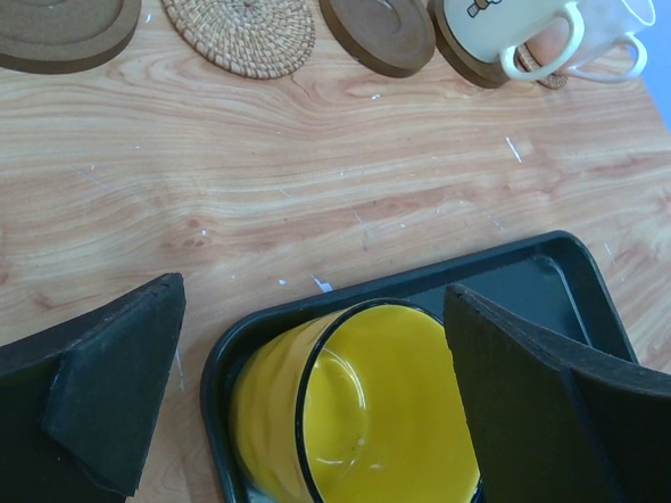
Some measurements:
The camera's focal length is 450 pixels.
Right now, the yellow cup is 11.8 centimetres from the gripper tips.
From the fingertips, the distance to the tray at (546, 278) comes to 29.4 centimetres.
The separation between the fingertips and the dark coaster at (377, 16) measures 28.7 centimetres.
